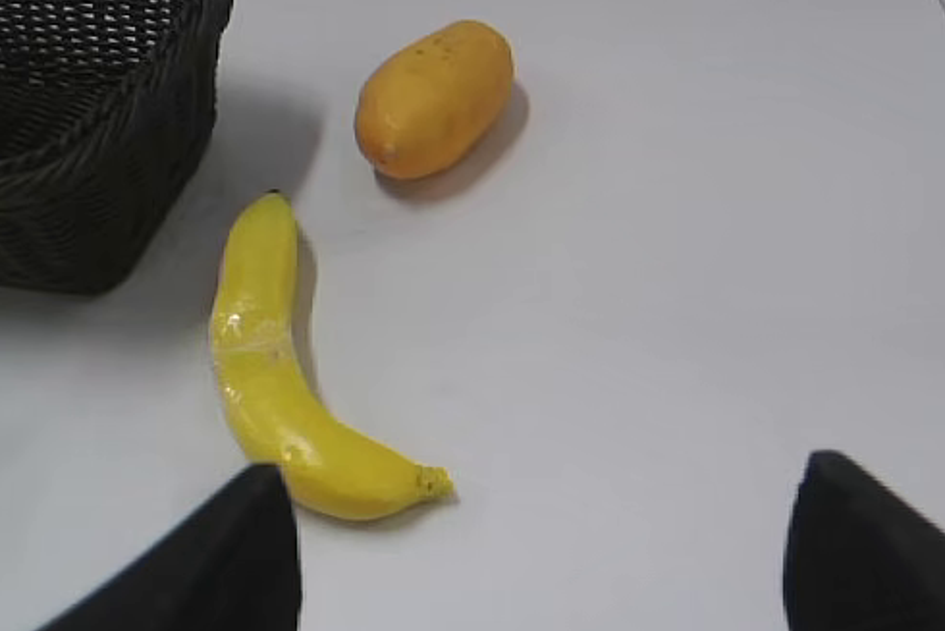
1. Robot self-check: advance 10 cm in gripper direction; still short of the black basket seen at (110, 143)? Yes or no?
yes
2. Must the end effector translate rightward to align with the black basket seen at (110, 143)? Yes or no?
no
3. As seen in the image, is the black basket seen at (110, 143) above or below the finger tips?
above
